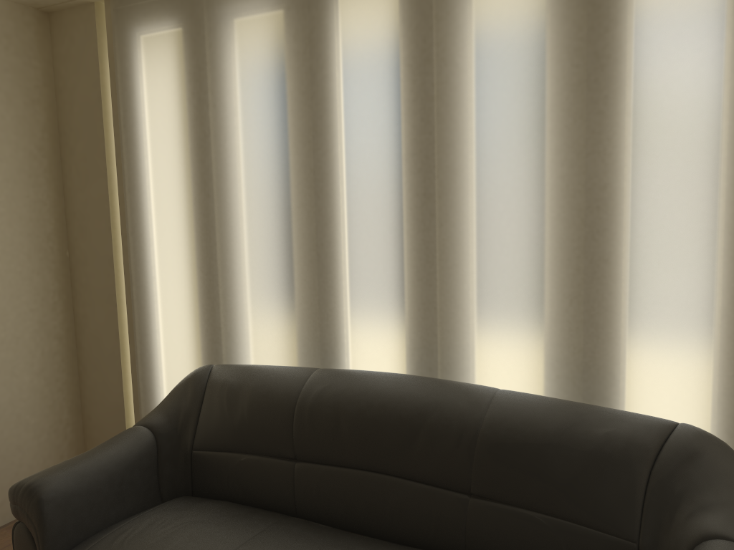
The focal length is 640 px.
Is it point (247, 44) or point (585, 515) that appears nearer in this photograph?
point (585, 515)

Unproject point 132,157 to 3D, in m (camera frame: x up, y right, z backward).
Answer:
(0.58, -1.16, -3.15)

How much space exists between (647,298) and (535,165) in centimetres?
59

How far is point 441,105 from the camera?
7.81 ft

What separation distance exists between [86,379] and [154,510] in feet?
4.69

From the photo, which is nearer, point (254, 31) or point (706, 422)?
point (706, 422)

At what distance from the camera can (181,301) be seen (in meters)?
3.11

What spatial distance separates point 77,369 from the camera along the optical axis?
355cm

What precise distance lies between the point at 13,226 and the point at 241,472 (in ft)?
5.91

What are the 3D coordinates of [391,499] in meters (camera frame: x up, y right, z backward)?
(-0.76, 0.08, -2.16)

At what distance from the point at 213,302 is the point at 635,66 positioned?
2.02 metres

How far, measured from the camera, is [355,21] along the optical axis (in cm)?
250

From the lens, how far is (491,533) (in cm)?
200

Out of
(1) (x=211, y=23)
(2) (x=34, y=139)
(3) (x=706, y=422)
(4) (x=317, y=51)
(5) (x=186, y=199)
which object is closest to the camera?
(3) (x=706, y=422)

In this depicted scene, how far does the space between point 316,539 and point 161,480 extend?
81 centimetres

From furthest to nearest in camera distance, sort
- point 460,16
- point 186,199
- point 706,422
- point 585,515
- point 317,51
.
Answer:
point 186,199
point 317,51
point 460,16
point 706,422
point 585,515

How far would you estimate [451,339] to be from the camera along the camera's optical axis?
2.47 m

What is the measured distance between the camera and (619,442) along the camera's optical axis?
1.91m

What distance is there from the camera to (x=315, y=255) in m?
2.72

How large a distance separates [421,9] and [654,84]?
0.88 metres

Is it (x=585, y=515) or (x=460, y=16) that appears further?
(x=460, y=16)

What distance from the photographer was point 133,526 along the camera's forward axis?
225 centimetres

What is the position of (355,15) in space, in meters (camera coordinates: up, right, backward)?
(1.02, -0.04, -2.50)
